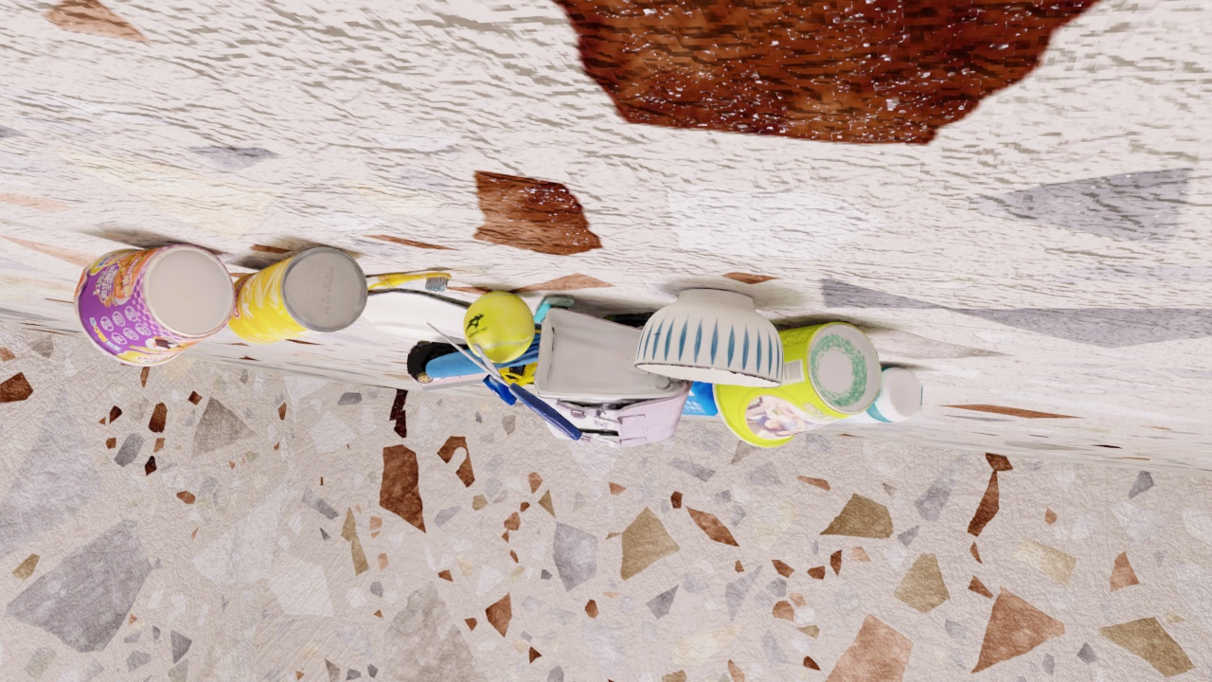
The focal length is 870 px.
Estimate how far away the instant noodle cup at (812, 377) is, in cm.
77.3
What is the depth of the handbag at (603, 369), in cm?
85.3
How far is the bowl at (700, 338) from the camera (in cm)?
68.5
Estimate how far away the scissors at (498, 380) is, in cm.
77.9
